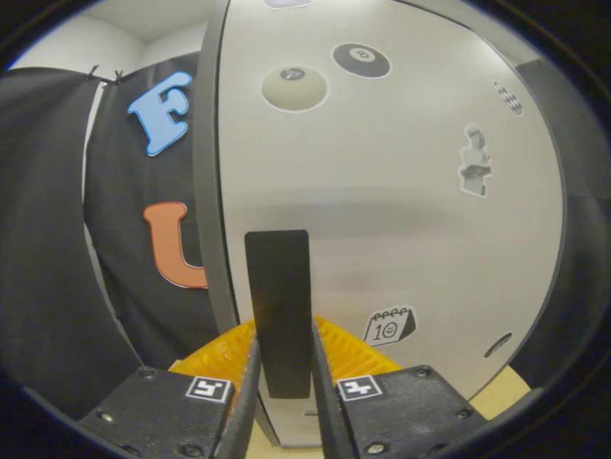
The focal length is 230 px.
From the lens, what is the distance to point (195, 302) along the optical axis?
603 millimetres

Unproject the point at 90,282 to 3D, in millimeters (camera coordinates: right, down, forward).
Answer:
(-728, 216, 489)

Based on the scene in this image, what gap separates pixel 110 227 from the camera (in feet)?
1.831

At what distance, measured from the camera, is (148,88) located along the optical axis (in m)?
0.549

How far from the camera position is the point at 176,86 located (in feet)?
1.862

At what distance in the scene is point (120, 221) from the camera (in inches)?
22.39

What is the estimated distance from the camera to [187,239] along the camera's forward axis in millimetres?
600

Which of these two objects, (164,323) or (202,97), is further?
(164,323)

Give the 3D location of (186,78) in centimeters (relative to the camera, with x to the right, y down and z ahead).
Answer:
(-41.4, -64.4, 56.6)

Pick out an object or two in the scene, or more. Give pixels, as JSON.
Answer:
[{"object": "flat black upright handle", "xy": [278, 305]}, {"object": "pale grey shoe cabinet door", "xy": [386, 206]}]

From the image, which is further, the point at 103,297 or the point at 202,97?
the point at 103,297

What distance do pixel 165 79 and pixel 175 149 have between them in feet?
1.279

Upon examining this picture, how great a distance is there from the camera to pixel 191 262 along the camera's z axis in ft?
1.971

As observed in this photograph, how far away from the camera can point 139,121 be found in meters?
0.569

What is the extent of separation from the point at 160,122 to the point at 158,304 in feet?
2.352

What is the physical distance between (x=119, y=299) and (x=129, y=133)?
0.708 meters

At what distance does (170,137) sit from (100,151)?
318mm

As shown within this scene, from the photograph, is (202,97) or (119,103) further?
(119,103)
